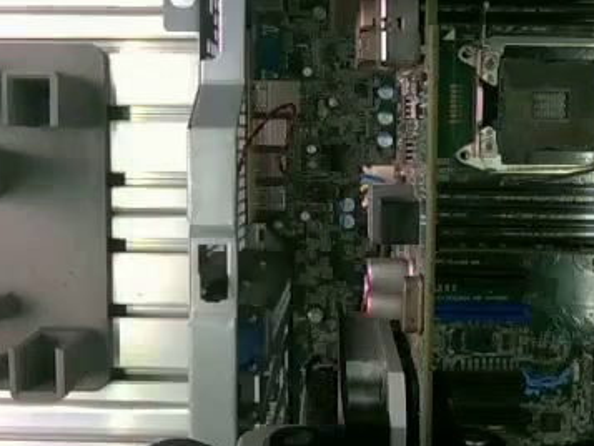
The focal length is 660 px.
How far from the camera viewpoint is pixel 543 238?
0.359 metres

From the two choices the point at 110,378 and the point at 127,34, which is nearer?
the point at 127,34

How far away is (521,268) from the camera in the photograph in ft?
1.189

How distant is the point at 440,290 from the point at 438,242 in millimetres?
28

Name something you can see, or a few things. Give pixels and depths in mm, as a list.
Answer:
- CPU socket (546, 104): 350 mm

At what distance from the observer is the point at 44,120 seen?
381mm

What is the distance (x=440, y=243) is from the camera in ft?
1.193

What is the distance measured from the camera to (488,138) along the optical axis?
35.3cm

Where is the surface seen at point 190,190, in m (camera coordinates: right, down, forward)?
(-0.035, -0.011, 0.223)

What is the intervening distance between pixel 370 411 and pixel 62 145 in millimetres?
326

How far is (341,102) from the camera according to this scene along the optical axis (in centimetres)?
36.2

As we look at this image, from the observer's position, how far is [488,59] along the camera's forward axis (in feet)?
1.140

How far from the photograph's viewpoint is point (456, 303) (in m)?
0.368

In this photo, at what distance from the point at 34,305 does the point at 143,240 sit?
0.251 ft

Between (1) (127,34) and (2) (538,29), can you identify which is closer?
(2) (538,29)

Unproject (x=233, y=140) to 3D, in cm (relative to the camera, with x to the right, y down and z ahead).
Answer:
(-2.1, -2.8, 22.0)

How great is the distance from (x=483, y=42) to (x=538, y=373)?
7.47 inches

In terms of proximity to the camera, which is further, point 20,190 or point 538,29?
point 20,190
